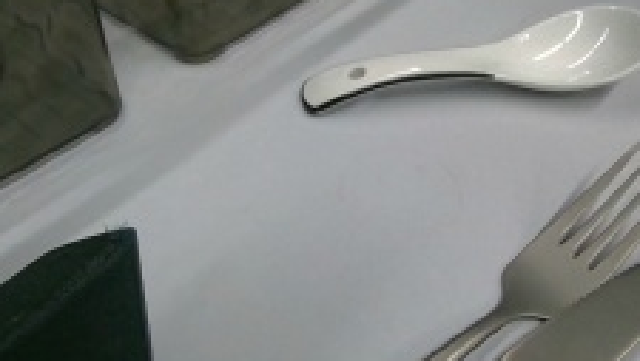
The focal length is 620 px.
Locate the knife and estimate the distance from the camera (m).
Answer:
(587,333), 0.158 m

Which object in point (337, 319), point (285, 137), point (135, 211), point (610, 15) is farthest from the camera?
point (610, 15)

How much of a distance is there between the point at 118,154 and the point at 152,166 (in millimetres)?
12

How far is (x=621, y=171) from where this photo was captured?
20.3 centimetres

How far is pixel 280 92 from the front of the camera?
0.231m

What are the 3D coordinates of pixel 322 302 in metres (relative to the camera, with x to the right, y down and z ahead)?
(0.001, 0.034, 0.168)

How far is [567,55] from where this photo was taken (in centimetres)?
23.4

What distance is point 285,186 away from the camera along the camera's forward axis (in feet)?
0.649

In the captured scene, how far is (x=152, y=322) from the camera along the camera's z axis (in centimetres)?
16.4

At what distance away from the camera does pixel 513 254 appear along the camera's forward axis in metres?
0.179

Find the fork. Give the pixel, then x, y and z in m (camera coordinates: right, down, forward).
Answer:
[587,248], at (0.082, 0.021, 0.179)

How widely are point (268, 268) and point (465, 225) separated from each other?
6.1 cm

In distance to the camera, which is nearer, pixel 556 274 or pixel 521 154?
pixel 556 274

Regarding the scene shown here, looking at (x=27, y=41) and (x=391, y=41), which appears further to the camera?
(x=391, y=41)

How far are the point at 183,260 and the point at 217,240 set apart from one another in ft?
0.037

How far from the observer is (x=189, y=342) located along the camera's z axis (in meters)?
0.160

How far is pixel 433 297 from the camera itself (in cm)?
16.8

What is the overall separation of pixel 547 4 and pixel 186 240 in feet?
0.653

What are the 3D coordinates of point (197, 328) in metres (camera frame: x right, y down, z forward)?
(-0.031, 0.039, 0.163)
